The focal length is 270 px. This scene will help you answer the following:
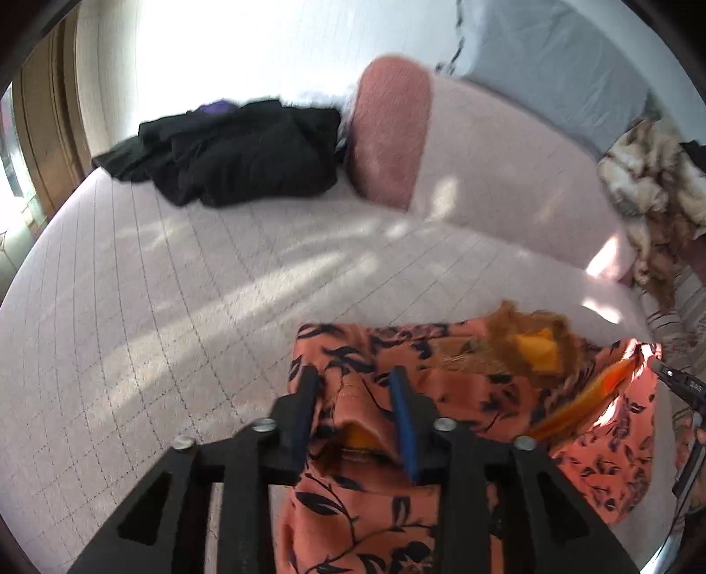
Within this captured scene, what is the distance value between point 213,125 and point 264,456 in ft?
1.177

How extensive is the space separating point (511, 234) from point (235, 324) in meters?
0.436

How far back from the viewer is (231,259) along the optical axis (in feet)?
0.812

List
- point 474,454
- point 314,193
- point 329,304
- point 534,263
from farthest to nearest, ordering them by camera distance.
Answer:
point 534,263 > point 314,193 > point 329,304 > point 474,454

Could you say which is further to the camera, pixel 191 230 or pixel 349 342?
pixel 191 230

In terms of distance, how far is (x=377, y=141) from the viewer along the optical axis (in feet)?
1.150

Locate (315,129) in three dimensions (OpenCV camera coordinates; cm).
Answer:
(-4.7, -20.2, 30.6)

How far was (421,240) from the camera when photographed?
33.6 centimetres

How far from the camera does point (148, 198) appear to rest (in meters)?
0.272

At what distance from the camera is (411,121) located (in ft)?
1.076

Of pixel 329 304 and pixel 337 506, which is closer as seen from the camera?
pixel 337 506

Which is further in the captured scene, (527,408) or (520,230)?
(520,230)

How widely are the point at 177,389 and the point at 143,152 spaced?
1.240 ft

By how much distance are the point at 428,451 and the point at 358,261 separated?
0.759 ft

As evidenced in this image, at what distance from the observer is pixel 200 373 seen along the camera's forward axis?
17.6 cm

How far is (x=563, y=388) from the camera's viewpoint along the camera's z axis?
0.679 feet

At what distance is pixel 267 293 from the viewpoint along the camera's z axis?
0.234 m

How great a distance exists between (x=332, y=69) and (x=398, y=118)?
0.302 m

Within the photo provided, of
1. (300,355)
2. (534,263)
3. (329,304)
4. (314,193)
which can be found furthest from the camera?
(534,263)

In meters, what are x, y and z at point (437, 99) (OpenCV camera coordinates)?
(0.123, -0.278, 0.320)

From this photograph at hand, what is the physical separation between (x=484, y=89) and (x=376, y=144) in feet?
0.856

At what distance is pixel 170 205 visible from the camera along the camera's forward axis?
0.273 metres

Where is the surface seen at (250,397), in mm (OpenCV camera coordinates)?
(-73, 78, 175)
